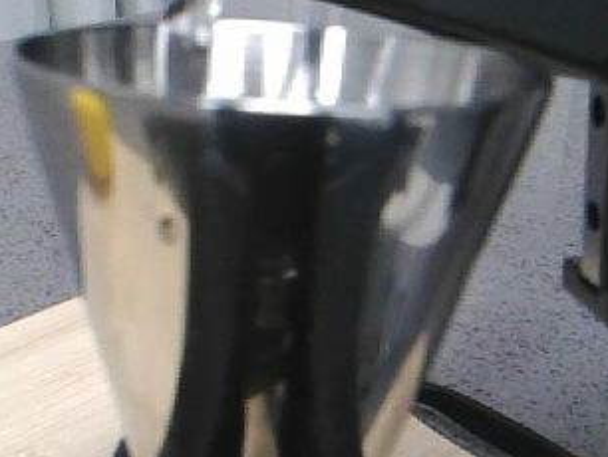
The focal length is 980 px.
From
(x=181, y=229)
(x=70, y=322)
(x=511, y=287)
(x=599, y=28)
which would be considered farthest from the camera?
(x=511, y=287)

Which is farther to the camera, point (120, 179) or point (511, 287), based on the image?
point (511, 287)

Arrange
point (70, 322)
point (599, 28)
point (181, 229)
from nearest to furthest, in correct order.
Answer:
point (181, 229)
point (599, 28)
point (70, 322)

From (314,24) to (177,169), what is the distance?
16.6 centimetres

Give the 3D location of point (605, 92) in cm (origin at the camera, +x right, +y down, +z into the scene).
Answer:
(4.1, -1.9, 13.7)

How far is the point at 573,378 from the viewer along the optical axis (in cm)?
35.0

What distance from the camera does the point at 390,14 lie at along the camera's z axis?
116mm

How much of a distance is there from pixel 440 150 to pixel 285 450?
28mm

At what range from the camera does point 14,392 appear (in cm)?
28.7

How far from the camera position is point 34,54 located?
0.094 metres

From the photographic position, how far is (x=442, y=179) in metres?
0.073

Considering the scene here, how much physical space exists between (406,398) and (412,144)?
0.029 meters

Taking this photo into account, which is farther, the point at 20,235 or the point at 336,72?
the point at 20,235

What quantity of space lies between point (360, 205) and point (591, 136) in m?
0.080

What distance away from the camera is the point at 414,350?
3.33 inches

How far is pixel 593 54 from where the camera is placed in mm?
113

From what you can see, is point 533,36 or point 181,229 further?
point 533,36

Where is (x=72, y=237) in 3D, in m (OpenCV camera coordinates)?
(-0.020, 0.001, 0.083)

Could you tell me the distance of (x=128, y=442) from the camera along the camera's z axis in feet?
0.298

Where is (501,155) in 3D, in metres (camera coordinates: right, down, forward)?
(0.016, -0.006, 0.079)

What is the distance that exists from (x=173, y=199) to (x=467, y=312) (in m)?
0.326

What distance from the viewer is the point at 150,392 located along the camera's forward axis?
0.271 ft
